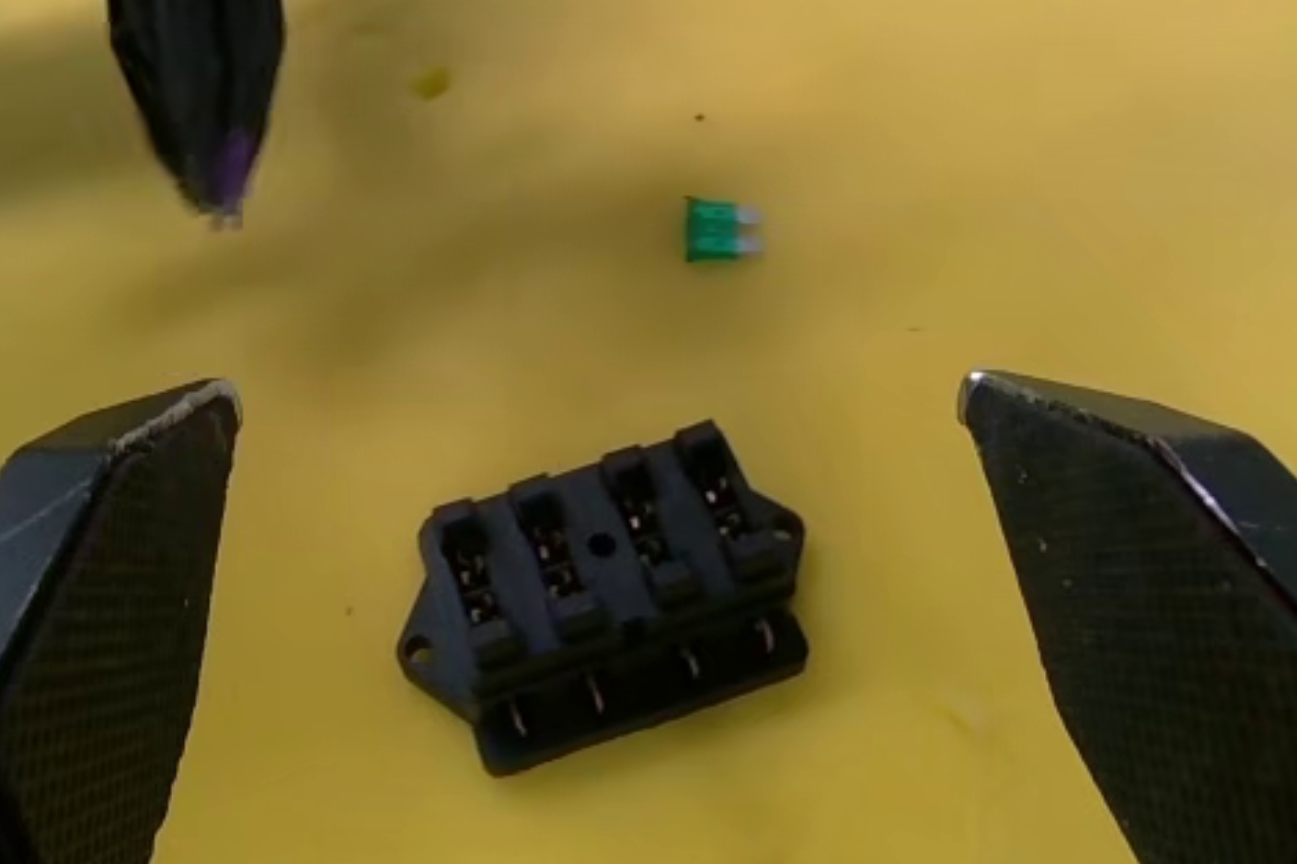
**Question:** Please tell me the depth of the black fuse box at pixel <602, 600> as seen from the camera. Give it in centimetres. Leave out the unit.
**Answer:** 18.8

**Question:** Edge to edge, how wide is the black fuse box at pixel <602, 600>? Give it in centimetres. Leave out the unit.
**Answer:** 4.8

**Question:** Longest visible extent of the black fuse box at pixel <602, 600>? Give it in centimetres. Leave out the unit.
**Answer:** 8.3

